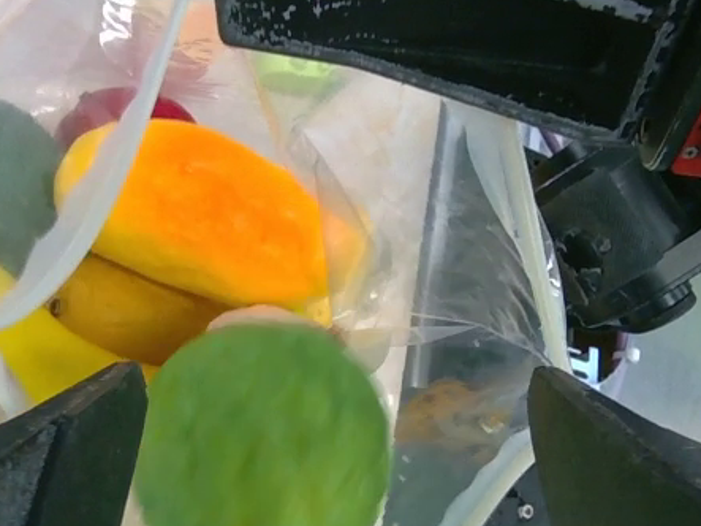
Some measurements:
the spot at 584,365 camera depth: 43cm
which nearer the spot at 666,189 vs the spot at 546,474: The spot at 546,474
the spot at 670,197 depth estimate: 29cm
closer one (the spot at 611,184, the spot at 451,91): The spot at 451,91
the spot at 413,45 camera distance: 13cm
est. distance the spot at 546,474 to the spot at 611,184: 18cm
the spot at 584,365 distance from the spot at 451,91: 34cm
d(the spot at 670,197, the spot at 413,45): 20cm
